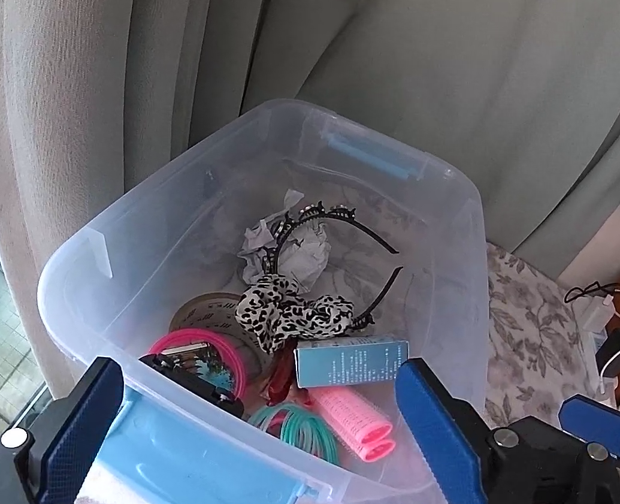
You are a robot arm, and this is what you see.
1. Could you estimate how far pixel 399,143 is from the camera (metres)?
about 0.329 metres
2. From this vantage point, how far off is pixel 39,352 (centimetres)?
about 26.5 centimetres
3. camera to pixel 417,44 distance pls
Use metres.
about 0.370 metres
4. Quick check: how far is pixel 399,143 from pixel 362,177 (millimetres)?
about 51 millimetres
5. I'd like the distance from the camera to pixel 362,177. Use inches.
about 14.0 inches
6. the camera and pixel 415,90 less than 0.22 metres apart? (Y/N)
N
